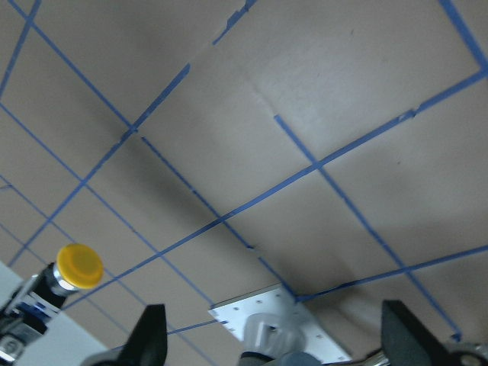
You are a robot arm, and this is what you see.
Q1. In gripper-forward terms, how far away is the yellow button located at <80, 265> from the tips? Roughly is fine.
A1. about 20 cm

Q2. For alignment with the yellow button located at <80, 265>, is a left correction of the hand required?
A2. yep

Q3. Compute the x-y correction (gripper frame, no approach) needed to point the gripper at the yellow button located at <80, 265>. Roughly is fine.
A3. 18 cm left, then 5 cm down

